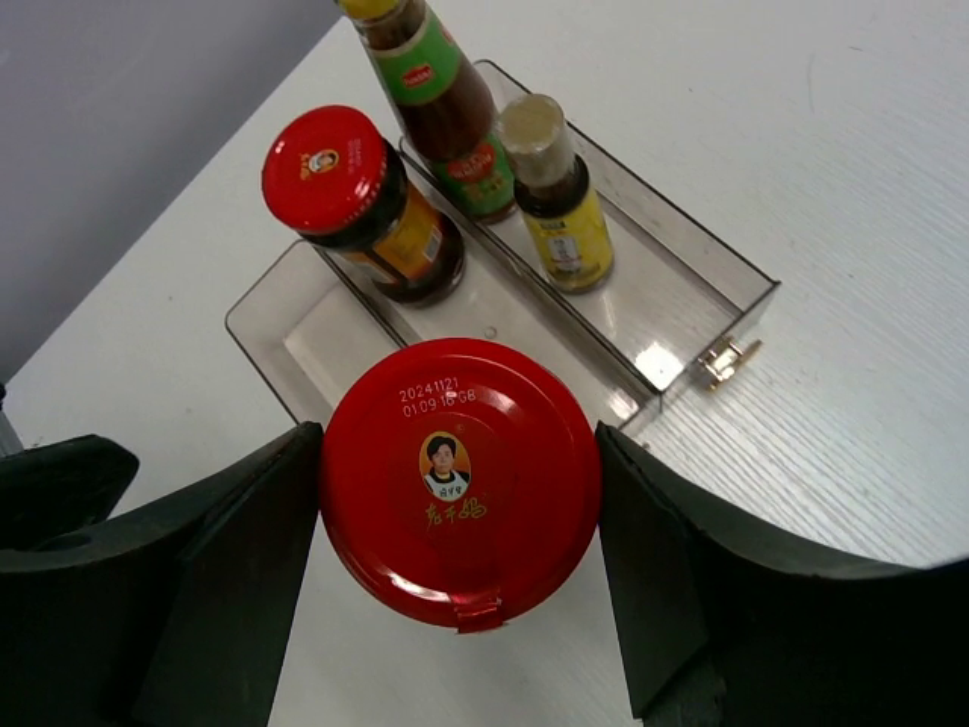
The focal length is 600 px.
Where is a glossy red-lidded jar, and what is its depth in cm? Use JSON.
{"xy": [459, 483], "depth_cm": 12.8}
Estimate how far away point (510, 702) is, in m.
0.339
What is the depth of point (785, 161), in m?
0.356
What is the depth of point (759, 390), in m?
0.335
